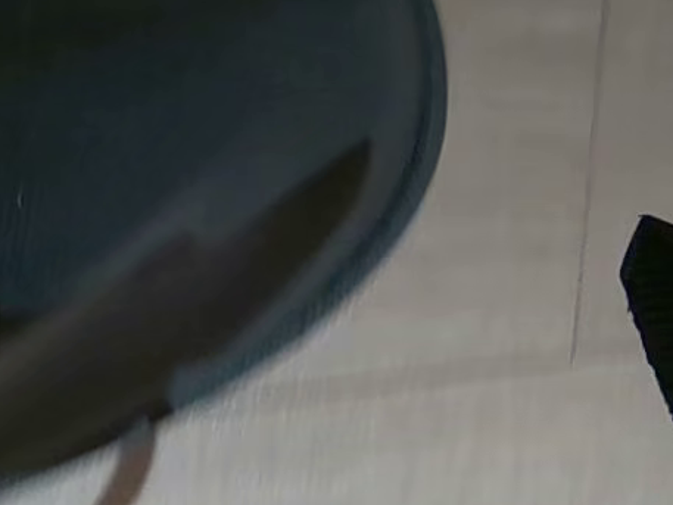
What's the distance from my viewpoint to the spot at pixel column 195, row 56?
Answer:
~16.6 centimetres
What's the distance from my viewpoint to the spot at pixel column 196, row 9?
Answer:
~16.6 centimetres
What's the distance from my viewpoint to the spot at pixel column 246, row 205?
Answer:
~18.0 centimetres
What's the distance from my viewpoint to the spot at pixel column 128, row 240?
Answer:
~16.5 centimetres
What's the distance from my viewpoint to the spot at pixel column 248, row 93?
Answer:
~17.0 centimetres
What's the distance from my viewpoint to the spot at pixel column 379, row 463?
Answer:
~22.3 centimetres
Distance of the spot at pixel column 64, row 343 from camera < 8 centimetres? Yes or no?
Answer:
No
what is distance between the spot at pixel column 64, row 343 and the spot at pixel column 195, row 56
Answer:
~5.5 centimetres
